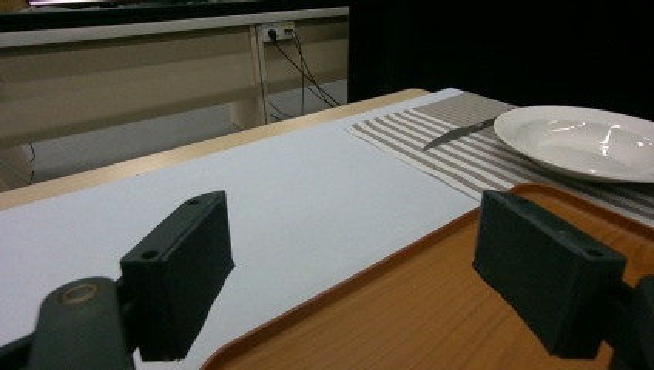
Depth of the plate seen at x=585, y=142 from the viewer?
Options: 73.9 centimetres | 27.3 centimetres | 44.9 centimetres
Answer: 44.9 centimetres
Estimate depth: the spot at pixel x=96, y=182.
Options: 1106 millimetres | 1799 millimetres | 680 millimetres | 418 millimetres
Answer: 418 millimetres
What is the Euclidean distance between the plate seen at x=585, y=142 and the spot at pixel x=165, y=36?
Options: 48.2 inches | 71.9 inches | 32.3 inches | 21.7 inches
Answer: 48.2 inches
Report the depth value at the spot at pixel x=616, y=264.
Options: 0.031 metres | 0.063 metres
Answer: 0.063 metres
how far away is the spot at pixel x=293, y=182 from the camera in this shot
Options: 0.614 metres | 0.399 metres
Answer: 0.399 metres
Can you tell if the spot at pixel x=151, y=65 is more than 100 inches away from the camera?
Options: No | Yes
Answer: No
